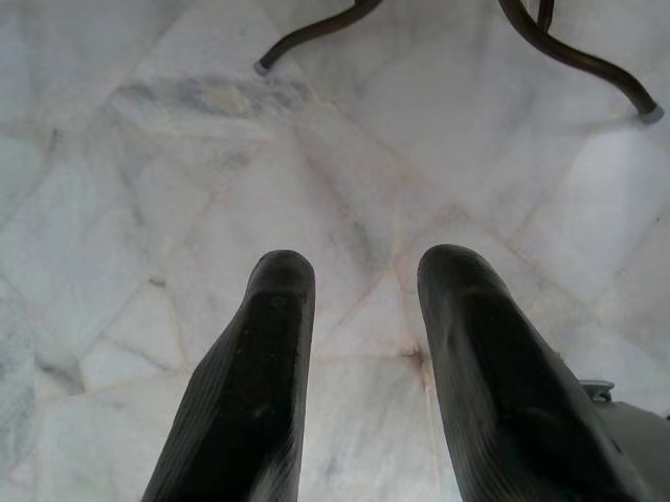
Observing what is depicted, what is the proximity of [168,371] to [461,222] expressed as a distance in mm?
541

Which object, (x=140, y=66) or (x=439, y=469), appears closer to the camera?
(x=439, y=469)

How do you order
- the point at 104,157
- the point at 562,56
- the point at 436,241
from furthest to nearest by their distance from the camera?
the point at 104,157 > the point at 436,241 > the point at 562,56

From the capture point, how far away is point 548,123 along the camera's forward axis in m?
0.654

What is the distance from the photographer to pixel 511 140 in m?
0.661

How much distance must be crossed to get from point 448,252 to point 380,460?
0.621 m

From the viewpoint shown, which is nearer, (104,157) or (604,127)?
(604,127)

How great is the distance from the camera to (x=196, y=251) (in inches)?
29.08

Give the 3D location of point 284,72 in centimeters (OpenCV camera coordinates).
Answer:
(-9.4, -32.8, 76.4)

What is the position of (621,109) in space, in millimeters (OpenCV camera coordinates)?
(434, -220, 636)

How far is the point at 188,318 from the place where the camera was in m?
0.722

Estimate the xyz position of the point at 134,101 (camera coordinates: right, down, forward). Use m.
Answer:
(-0.393, -0.297, 0.823)

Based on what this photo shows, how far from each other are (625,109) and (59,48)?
105.3cm

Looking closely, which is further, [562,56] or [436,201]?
[436,201]

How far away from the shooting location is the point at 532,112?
2.169 ft

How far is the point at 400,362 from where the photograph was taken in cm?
64.6

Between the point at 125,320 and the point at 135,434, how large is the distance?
0.193 metres

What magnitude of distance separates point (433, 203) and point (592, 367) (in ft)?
1.068

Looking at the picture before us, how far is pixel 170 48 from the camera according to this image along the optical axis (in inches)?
32.61

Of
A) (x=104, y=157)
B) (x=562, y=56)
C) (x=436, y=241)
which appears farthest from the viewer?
(x=104, y=157)

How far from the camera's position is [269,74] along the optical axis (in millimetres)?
773

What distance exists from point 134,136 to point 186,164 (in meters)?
0.135

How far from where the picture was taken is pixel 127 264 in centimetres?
76.8
